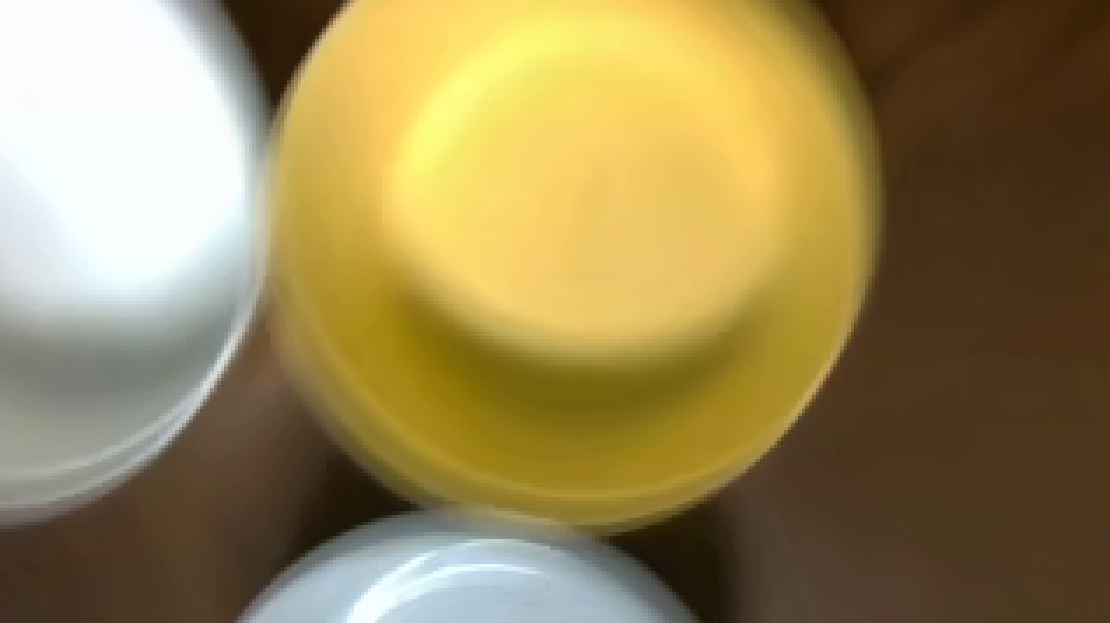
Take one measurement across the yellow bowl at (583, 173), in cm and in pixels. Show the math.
True size ~ 13.0 cm
Opposite edges: (274, 210), (877, 210)
Apparent size = 877 - 274 = 603 px
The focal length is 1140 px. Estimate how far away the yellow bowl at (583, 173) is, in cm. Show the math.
Depth = focal length * true size / apparent size = 1140 * 13.0 / 603 = 24.6 cm
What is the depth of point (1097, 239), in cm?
27.6
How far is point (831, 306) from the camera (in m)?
0.252
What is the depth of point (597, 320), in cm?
27.5
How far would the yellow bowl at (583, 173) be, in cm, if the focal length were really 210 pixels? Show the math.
Depth = focal length * true size / apparent size = 210 * 13.0 / 603 = 4.5 cm
